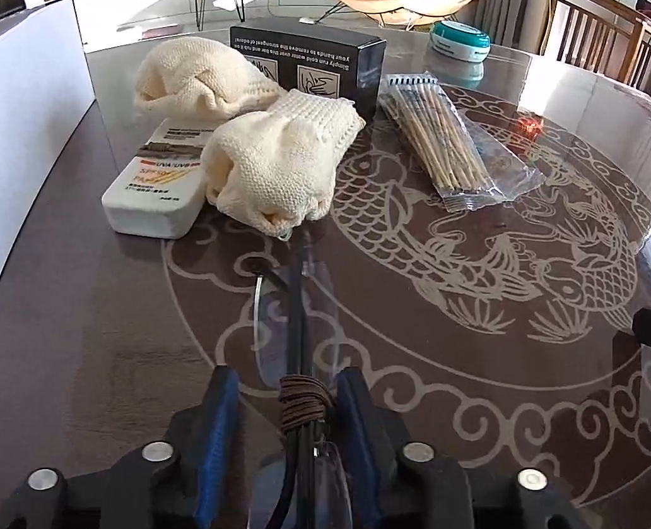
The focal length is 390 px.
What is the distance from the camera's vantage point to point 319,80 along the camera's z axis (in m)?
0.23

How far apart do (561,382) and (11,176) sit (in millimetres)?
286

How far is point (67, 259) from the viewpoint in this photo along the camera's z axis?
0.16 metres

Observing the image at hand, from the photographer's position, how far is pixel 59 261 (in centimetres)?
15.7

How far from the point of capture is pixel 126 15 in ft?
6.57

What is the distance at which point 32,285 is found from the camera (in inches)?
5.77

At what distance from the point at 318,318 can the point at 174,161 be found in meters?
0.11

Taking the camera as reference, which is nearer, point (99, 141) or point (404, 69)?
point (99, 141)

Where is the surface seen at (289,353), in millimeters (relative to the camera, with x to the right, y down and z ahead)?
(-12, 31, 132)

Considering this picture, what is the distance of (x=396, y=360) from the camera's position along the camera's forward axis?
138mm

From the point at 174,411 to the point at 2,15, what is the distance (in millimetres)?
3389

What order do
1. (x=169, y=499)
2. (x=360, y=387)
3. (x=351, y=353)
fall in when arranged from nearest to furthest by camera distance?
(x=169, y=499)
(x=360, y=387)
(x=351, y=353)

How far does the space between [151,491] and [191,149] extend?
0.17 m

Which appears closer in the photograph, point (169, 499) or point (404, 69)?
point (169, 499)

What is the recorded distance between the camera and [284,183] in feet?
0.50

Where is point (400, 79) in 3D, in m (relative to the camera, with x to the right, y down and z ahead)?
(0.056, -0.133, 0.256)

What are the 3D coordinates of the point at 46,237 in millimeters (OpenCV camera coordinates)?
(-146, -16, 167)

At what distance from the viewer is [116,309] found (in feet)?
0.47

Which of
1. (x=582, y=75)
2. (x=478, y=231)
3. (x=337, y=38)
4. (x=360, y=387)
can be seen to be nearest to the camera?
(x=360, y=387)

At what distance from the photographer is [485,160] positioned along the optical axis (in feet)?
0.75

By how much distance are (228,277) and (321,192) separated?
5.3cm

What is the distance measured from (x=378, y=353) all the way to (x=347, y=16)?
228.4 centimetres

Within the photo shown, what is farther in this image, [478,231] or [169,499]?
[478,231]
